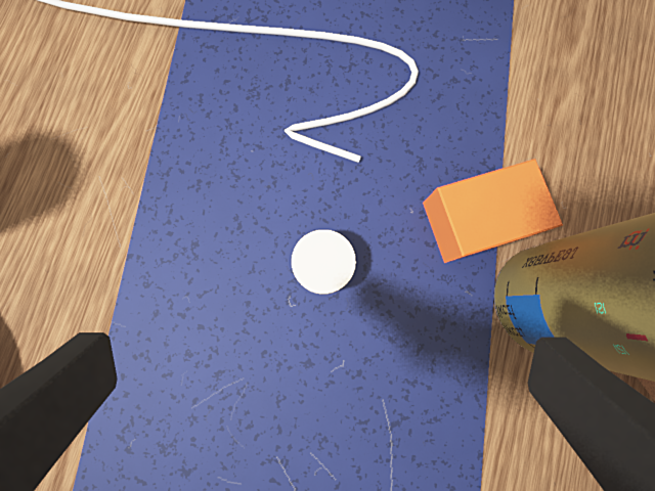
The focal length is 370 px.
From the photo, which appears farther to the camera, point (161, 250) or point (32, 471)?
point (161, 250)

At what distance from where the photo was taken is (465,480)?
21.0 centimetres

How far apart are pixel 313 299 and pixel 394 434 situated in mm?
90

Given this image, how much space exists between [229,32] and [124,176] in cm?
12.1

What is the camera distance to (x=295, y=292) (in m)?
0.225

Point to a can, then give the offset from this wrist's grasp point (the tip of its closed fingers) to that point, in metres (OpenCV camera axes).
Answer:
[586,295], offset (0.102, -0.011, 0.048)

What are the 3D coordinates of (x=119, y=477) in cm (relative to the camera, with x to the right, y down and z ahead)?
(-11.7, 13.0, 20.8)

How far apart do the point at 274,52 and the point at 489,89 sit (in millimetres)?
147

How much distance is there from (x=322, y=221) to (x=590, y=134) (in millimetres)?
188

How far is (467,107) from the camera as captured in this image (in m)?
0.246

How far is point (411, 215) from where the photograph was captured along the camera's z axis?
234 millimetres

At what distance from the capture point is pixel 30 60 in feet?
0.820

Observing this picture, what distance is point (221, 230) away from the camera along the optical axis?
23.1 centimetres

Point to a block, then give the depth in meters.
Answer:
(490, 210), 0.202 meters

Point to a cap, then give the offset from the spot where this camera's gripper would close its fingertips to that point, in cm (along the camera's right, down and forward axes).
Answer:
(323, 262), offset (-0.1, -2.0, 11.3)

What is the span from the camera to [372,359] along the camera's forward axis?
220 mm

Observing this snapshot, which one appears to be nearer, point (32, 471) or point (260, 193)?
point (32, 471)

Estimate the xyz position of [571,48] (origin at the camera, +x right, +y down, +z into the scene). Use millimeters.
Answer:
(169, -137, 257)

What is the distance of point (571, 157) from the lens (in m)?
0.244
